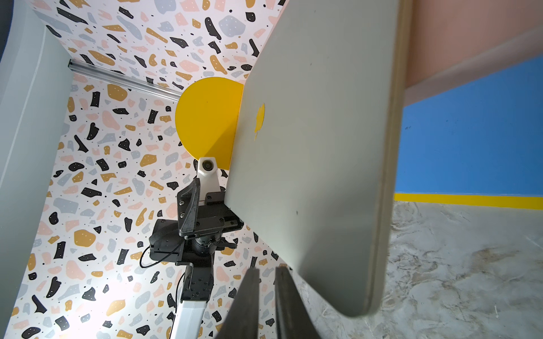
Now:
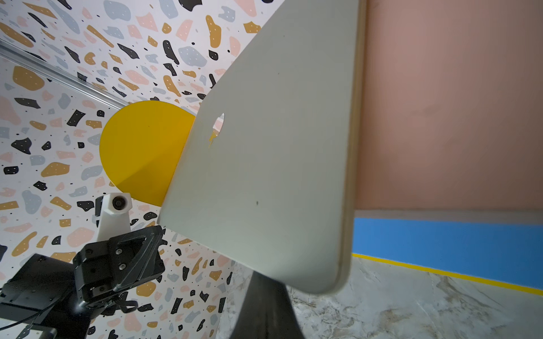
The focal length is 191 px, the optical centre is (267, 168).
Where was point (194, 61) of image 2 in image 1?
[234, 30]
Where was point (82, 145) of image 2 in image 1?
[161, 137]
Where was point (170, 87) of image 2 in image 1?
[217, 67]
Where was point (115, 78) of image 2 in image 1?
[173, 73]
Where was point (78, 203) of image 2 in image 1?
[167, 184]
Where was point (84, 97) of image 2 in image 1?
[154, 97]
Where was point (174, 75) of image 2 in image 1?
[218, 52]
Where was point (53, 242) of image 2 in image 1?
[157, 215]
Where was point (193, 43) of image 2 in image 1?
[230, 11]
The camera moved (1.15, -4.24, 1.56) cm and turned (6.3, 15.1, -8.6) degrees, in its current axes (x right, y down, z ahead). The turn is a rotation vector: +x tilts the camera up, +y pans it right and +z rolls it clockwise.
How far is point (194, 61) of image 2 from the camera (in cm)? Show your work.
Same point in image 1: (234, 30)
Lens distortion: small, but non-square pixels can throw off triangulation
Depth ≈ 42.1 cm
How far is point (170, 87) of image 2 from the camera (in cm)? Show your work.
Same point in image 1: (217, 67)
Lens distortion: small, but non-square pixels can throw off triangulation
Depth ≈ 53.0 cm
